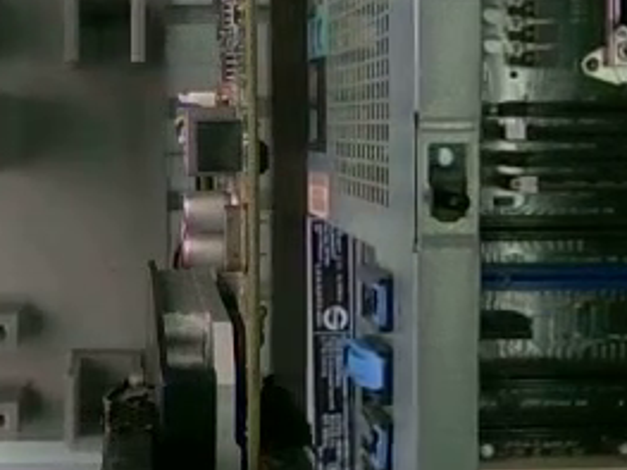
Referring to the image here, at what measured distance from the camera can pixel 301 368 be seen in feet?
1.326

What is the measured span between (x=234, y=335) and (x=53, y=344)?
0.899ft

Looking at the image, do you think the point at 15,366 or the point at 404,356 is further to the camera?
the point at 15,366

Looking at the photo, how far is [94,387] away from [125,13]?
151 millimetres

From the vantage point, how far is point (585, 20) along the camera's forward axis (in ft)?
1.328

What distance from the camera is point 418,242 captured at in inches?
9.78

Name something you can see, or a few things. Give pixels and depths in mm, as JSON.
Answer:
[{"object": "gpu", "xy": [210, 163], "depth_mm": 151}]

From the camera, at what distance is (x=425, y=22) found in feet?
0.792

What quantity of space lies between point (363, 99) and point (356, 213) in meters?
0.039

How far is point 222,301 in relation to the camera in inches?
5.70

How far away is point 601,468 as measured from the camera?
415mm

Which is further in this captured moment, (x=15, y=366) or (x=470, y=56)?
(x=15, y=366)

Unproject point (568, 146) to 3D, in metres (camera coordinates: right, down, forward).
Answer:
(0.104, -0.037, 0.409)

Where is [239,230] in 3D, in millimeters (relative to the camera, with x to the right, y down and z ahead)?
(-12, -1, 152)

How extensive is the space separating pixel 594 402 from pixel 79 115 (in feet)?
0.814

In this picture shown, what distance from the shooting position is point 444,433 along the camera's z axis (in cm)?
25.4

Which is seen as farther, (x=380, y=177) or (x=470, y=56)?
(x=380, y=177)

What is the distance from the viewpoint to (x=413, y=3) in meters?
0.243
